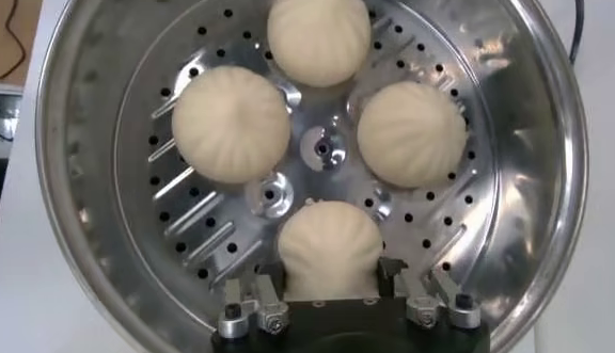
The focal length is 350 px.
From the camera, how far is the steamed baozi located at (331, 252)? -> about 22 centimeters
For this image, determine the depth of pixel (383, 36). -> about 27 centimeters
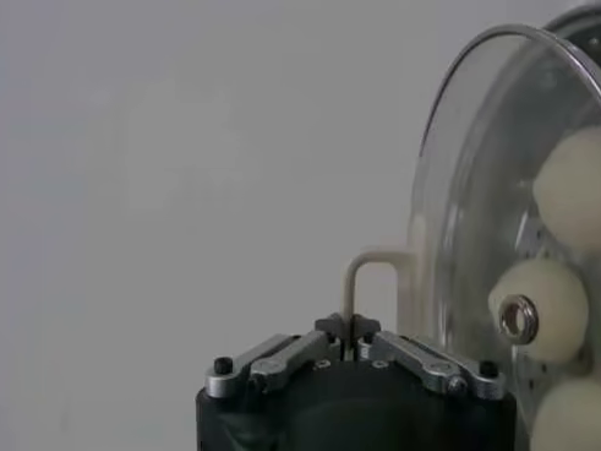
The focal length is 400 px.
From the camera, how far is pixel (69, 362)? -> about 53 centimeters
For this image, determine the depth of pixel (42, 37). -> about 57 centimeters
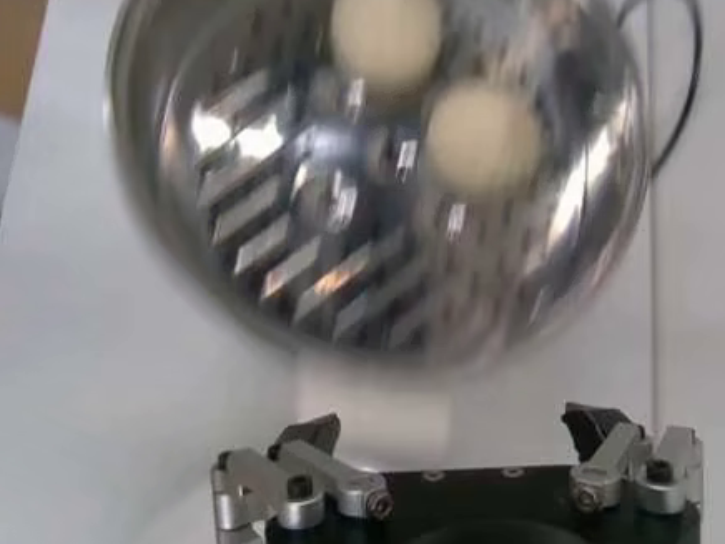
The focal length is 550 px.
From the camera, how far is the steamer located at (223, 228)? -> about 35 centimeters
For this image, determine the depth of pixel (198, 9). -> about 33 centimeters
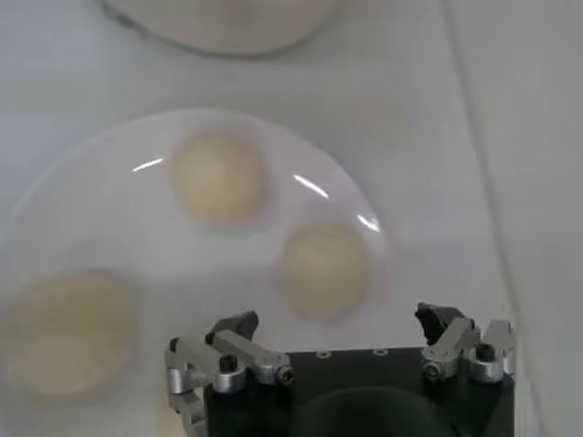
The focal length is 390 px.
From the camera, how far is the plate located at (89, 233)? -> about 31 centimeters
For this image, determine the depth of pixel (75, 354). -> about 29 centimeters
